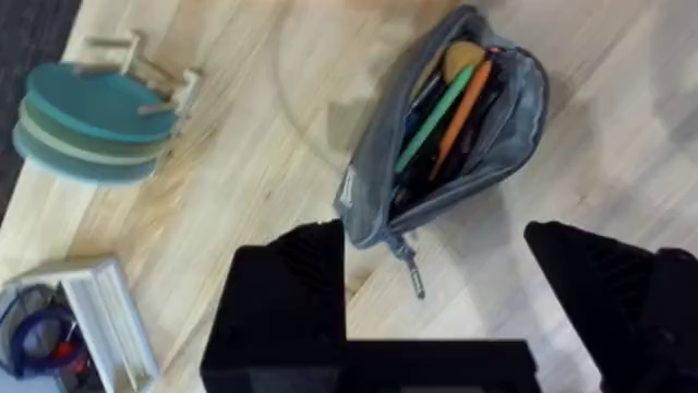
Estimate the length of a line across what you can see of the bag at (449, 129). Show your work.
Physical size ~ 21.7 cm
Edge pixels: (359, 247), (514, 45)
Size in the image = sqrt((514 - 359)**2 + (247 - 45)**2) = 255 px
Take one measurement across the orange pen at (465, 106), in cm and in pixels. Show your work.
Physical size ~ 11.2 cm
Edge pixels: (430, 178), (489, 59)
Size in the image = sqrt((489 - 430)**2 + (178 - 59)**2) = 133 px
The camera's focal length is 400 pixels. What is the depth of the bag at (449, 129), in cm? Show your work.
Distance from the camera = focal length * physical size / size in the image = 400 * 21.7 / 255 = 34.0 cm
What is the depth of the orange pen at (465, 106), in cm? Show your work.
Distance from the camera = focal length * physical size / size in the image = 400 * 11.2 / 133 = 33.7 cm
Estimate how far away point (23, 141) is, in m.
0.326
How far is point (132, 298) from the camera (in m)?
0.505
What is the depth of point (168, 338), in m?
0.518
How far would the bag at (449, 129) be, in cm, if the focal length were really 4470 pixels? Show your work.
Distance from the camera = focal length * physical size / size in the image = 4470 * 21.7 / 255 = 380.4 cm
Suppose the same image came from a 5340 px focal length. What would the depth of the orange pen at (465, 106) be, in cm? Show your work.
Distance from the camera = focal length * physical size / size in the image = 5340 * 11.2 / 133 = 449.7 cm
